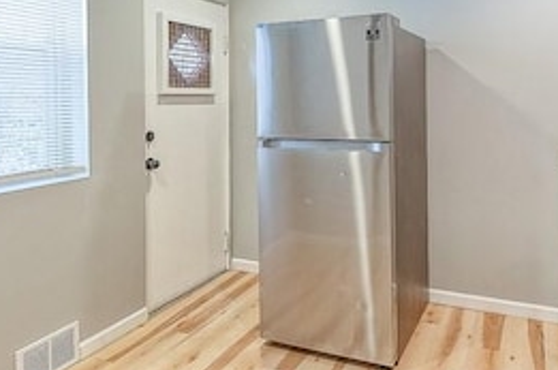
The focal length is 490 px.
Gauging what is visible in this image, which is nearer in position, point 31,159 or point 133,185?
point 31,159

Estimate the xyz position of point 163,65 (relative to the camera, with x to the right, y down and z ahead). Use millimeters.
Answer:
(-663, -751, 2968)

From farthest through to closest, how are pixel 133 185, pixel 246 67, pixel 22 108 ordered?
pixel 246 67 > pixel 133 185 > pixel 22 108

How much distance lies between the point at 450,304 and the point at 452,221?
1.65ft

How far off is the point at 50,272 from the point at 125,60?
3.60 feet

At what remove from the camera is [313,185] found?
248cm

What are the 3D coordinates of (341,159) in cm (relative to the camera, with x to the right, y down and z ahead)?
(32, -15, 236)

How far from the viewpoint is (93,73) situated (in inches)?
101

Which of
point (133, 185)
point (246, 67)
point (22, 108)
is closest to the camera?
point (22, 108)

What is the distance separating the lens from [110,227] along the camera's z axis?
2.77 metres

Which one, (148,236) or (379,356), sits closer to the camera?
(379,356)

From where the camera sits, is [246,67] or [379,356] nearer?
[379,356]

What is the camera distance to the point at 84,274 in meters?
2.67

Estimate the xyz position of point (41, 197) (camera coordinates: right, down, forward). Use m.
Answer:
(-1.03, 0.02, 2.42)

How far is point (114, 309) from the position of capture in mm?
2856

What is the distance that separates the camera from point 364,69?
7.24 ft

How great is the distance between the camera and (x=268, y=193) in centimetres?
263

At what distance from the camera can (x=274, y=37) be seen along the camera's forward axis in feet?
8.01

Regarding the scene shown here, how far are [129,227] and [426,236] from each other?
1683 millimetres

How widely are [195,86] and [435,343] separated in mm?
2087

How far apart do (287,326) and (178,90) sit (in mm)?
1528

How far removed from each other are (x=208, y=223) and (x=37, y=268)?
1215 millimetres

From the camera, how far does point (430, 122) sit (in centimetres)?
282
